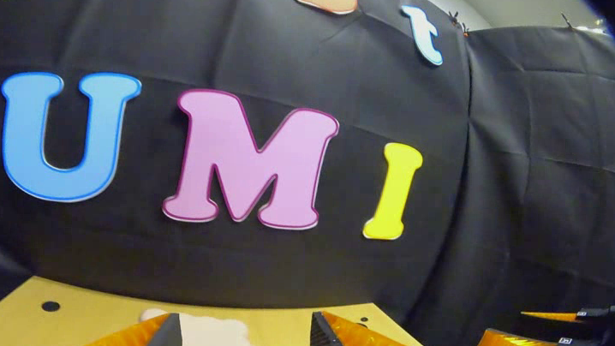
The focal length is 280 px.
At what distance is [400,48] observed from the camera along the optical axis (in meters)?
0.687

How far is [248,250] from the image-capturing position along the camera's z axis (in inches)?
24.78

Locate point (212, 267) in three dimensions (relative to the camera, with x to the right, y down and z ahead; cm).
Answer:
(-22.8, 26.8, 61.3)

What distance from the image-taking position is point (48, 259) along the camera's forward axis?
0.460 metres

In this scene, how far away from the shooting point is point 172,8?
1.494 feet

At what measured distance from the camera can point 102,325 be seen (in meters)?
0.427

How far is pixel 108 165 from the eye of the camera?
17.75 inches

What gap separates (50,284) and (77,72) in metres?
0.698

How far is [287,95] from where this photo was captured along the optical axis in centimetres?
58.7

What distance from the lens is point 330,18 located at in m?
0.596

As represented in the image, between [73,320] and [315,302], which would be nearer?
[73,320]

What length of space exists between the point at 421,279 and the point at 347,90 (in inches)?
30.16

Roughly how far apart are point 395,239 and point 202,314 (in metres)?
0.614

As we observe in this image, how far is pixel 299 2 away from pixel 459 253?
981 millimetres

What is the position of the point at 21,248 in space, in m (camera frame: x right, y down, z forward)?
(-0.781, 0.230, 0.418)

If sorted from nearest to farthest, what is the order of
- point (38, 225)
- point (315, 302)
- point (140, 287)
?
point (38, 225) < point (140, 287) < point (315, 302)

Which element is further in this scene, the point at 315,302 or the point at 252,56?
the point at 315,302

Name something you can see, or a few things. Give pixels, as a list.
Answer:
- wooden table [27,324]
